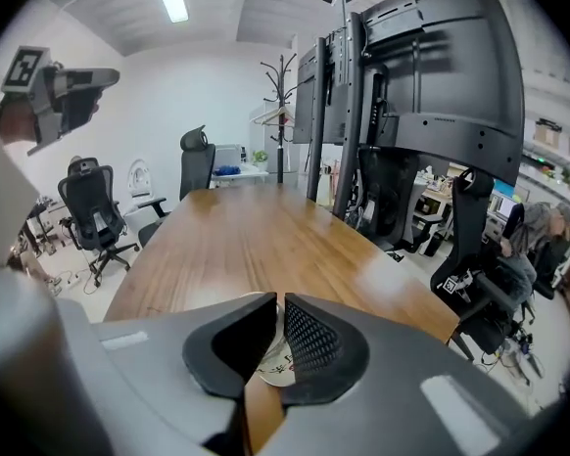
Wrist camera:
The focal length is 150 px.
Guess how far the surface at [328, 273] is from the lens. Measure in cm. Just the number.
26
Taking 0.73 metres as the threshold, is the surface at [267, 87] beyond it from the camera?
yes
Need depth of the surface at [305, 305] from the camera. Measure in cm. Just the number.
9
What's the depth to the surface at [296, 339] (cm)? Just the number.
9
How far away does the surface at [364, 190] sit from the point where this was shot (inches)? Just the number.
40
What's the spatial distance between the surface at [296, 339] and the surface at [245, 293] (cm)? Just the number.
15
